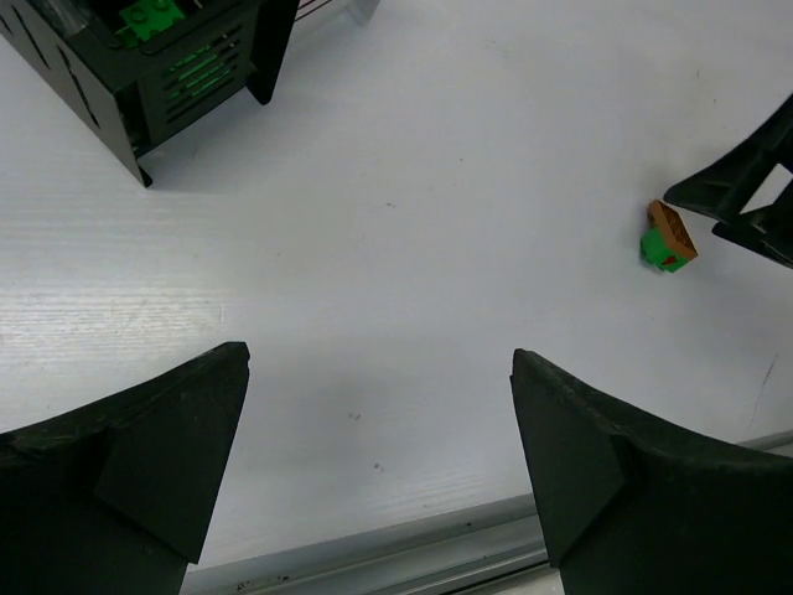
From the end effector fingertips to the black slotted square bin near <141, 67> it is 15.6 centimetres.
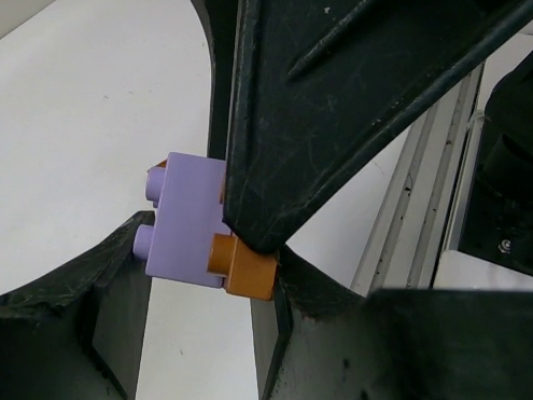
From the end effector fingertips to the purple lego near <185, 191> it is 4.7 centimetres.
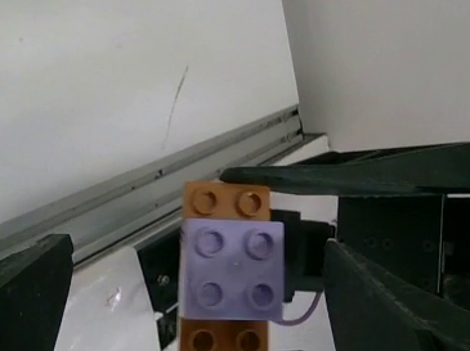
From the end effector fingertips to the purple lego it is 2.0 centimetres.
